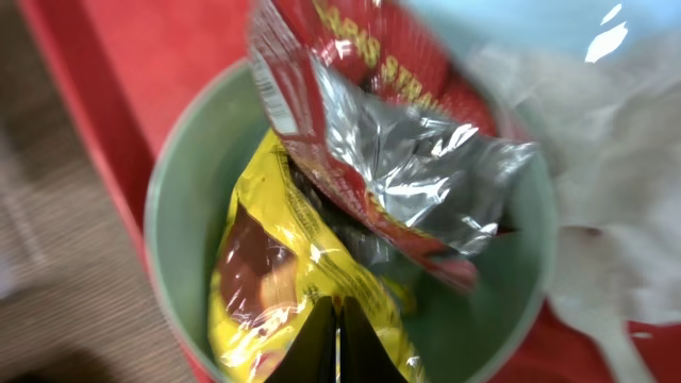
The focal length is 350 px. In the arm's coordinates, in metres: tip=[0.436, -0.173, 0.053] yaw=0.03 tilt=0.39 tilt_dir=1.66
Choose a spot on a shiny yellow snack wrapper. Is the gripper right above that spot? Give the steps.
Shiny yellow snack wrapper: pixel (287, 265)
Spot straight below the gripper: (342, 260)
Gap right in the image: about -0.015 m
Gap up in the image: about 0.011 m
Image right, in the arm's axes = (cos(yaw), sin(yaw)) = (cos(0.03), sin(0.03)) = (1.000, 0.030)
Image up, in the arm's axes = (-sin(yaw), cos(yaw)) = (-0.030, 1.000)
Move = gap right * image right + gap up * image up = -0.015 * (1.000, 0.030) + 0.011 * (-0.030, 1.000) = (-0.015, 0.011) m
Target = tip + move = (0.436, -0.173) + (-0.015, 0.011) = (0.421, -0.162) m
Length of the move = sqrt((-0.015)^2 + 0.011^2) = 0.019 m
Lined up (within 0.02 m)? 0.019 < 0.02, so yes
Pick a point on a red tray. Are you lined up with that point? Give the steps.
Red tray: pixel (135, 52)
Spot straight below the gripper: (342, 260)
Gap right in the image: about -0.086 m
Gap up in the image: about 0.088 m
Image right, in the arm's axes = (cos(yaw), sin(yaw)) = (cos(0.03), sin(0.03)) = (1.000, 0.030)
Image up, in the arm's axes = (-sin(yaw), cos(yaw)) = (-0.030, 1.000)
Move = gap right * image right + gap up * image up = -0.086 * (1.000, 0.030) + 0.088 * (-0.030, 1.000) = (-0.089, 0.085) m
Target = tip + move = (0.436, -0.173) + (-0.089, 0.085) = (0.347, -0.088) m
Length of the move = sqrt((-0.089)^2 + 0.085^2) = 0.123 m
Lined up (within 0.02 m)? 0.123 >= 0.02, so no
